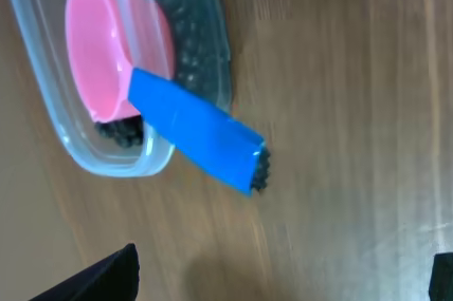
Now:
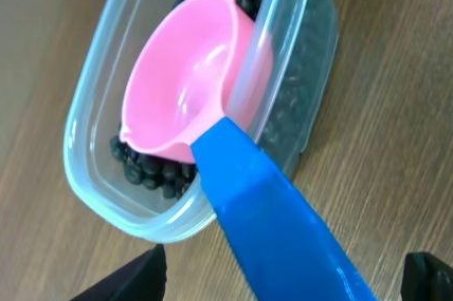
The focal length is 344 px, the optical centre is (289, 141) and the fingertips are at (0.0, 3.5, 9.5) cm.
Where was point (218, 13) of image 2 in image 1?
out of view
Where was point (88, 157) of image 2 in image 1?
[86, 144]
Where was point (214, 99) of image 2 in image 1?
[122, 59]
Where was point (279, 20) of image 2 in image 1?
out of view
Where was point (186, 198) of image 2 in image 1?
[146, 137]
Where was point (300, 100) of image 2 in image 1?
[199, 23]
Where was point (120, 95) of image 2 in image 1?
[78, 90]
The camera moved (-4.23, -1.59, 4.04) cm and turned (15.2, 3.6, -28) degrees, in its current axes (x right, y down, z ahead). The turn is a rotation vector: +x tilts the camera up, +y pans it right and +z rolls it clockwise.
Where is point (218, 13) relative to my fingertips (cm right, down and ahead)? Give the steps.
In image 1: out of view, so can't triangulate
Depth by eye ≈ 14.8 cm
Right of the camera = (x - centre x) * depth / focal length = (218 - 289) * 14.8 / 344 = -3.1 cm
Down from the camera = (y - centre y) * depth / focal length = (13 - 141) * 14.8 / 344 = -5.5 cm
From the fingertips = (right, down, depth) - fingertips = (-3.1, -5.5, 14.8) - (0.0, 3.5, 9.5) = (-3.1, -9.0, 5.3) cm
Between the fingers? no
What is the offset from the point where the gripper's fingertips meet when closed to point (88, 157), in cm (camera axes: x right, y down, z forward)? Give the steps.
In image 1: (86, 144)
Lens distortion: small
Without the rotation = (86, 144) rotated by (-15.2, -3.6, 28) degrees = (58, 129)
Shift in x = 58 - 88 = -30 px
Pixels from centre = 58 - 289 = -231 px
Depth = (focal length * move right - pixels from centre * move ahead) / shift = (344 * (-4.23) - (-231) * 4.04) / (-30) = (-1455.12 - (-933.24)) / (-30) = -521.88 / (-30) = 17.4 cm
Right of the camera = (x - centre x) * depth / focal length = (88 - 289) * 17.4 / 344 = -10.2 cm
Down from the camera = (y - centre y) * depth / focal length = (157 - 141) * 17.4 / 344 = 0.8 cm
From the fingertips = (right, down, depth) - fingertips = (-10.2, 0.8, 17.4) - (0.0, 3.5, 9.5) = (-10.2, -2.7, 7.9) cm
Between the fingers? no
